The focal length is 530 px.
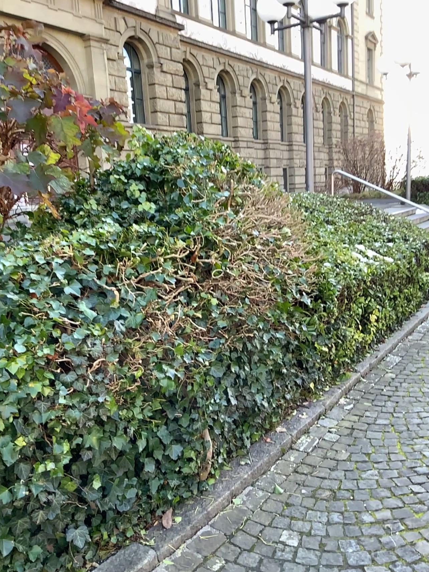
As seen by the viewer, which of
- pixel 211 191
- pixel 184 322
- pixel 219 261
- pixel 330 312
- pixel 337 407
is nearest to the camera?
pixel 184 322

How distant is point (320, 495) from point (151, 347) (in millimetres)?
1215

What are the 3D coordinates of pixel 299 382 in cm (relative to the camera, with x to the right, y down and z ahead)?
(61, 69, 382)

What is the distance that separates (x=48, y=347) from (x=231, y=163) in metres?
2.54

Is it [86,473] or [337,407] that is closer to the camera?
[86,473]

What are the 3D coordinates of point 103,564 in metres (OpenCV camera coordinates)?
(-0.47, 1.17, 2.25)

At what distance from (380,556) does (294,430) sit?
4.13 ft

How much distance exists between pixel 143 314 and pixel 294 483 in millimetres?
1301

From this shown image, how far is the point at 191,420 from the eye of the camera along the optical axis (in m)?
2.80

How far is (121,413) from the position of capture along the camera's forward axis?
7.75 ft

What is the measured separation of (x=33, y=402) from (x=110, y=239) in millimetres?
861

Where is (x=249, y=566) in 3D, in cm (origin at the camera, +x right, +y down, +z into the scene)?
(15, 122, 230)

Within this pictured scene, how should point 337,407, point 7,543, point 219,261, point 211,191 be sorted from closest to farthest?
point 7,543
point 219,261
point 211,191
point 337,407

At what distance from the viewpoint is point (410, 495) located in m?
2.69

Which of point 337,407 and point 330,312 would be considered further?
point 330,312

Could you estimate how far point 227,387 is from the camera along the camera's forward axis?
3056 mm

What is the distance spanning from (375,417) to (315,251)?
4.63 ft

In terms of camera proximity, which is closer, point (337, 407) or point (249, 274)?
point (249, 274)

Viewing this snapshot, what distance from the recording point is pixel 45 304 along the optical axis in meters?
2.10

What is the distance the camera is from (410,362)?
15.0 feet

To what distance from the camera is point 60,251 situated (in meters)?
2.32

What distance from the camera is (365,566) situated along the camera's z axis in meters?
2.26

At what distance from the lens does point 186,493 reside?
2730 millimetres
